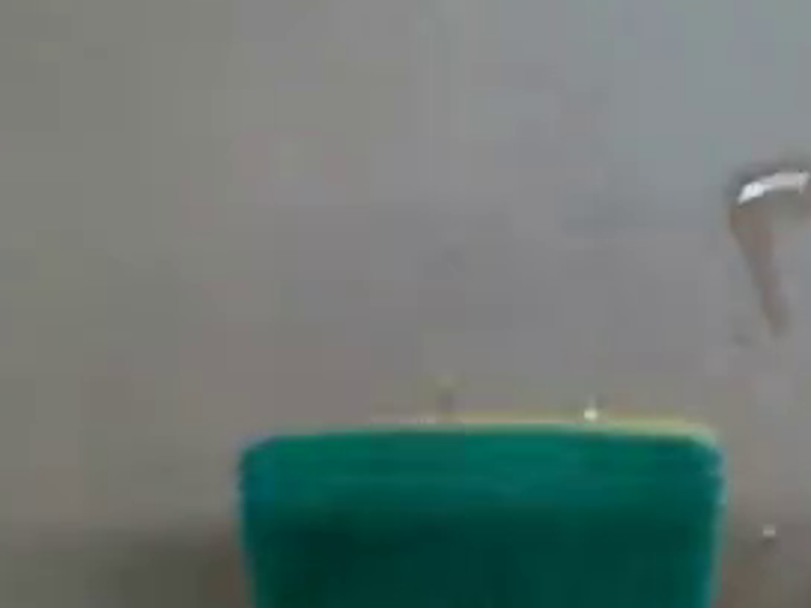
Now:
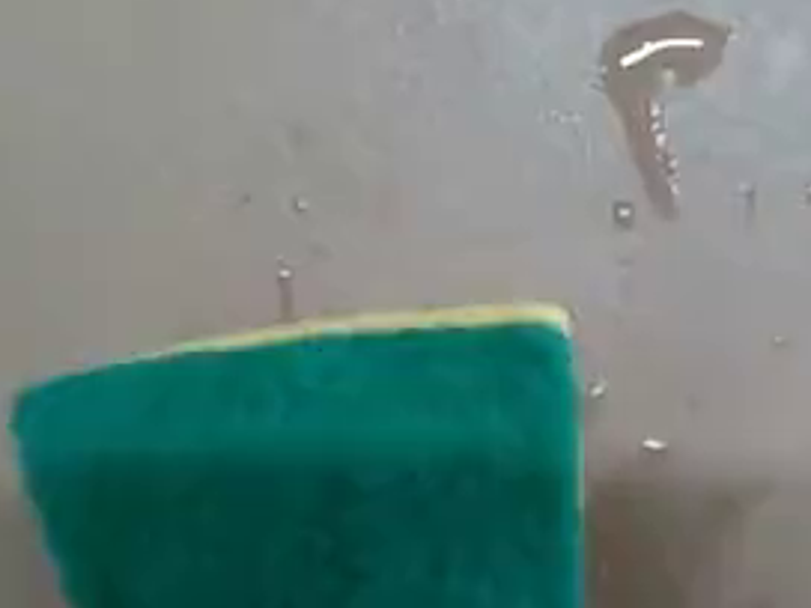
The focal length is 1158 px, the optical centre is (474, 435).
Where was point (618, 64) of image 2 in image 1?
[736, 203]
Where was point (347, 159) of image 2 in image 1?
[504, 279]
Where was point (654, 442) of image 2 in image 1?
[769, 531]
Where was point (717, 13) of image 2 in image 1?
out of view
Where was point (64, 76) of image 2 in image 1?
[265, 207]
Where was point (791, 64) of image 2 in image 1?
out of view
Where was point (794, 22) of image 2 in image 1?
out of view
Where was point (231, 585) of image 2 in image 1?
out of view
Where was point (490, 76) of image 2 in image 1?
[628, 210]
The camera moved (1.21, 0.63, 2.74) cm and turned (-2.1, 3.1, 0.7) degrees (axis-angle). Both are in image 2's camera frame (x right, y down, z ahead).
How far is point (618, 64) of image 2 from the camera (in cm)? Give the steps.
In image 1: (736, 203)
Lens distortion: small
Without the rotation = (736, 203) rotated by (2.1, -3.1, -0.7) degrees = (670, 158)
Disparity in y = 158 - 64 = 94 px
Pixels from centre = 158 - 435 = -277 px
Depth = (focal length * move down - pixels from centre * move ahead) / disparity = (1158 * 0.63 - (-277) * 2.74) / 94 = (729.54 - (-758.98)) / 94 = 1488.52 / 94 = 15.8 cm
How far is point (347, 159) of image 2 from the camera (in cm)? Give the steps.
In image 1: (504, 279)
Lens distortion: small
Without the rotation = (504, 279) rotated by (2.1, -3.1, -0.7) degrees = (439, 236)
Disparity in x = 439 - 347 = 92 px
Pixels from centre = 439 - 474 = -35 px
Depth = (focal length * move right - pixels from centre * move ahead) / disparity = (1158 * 1.21 - (-35) * 2.74) / 92 = (1401.18 - (-95.9)) / 92 = 1497.08 / 92 = 16.3 cm
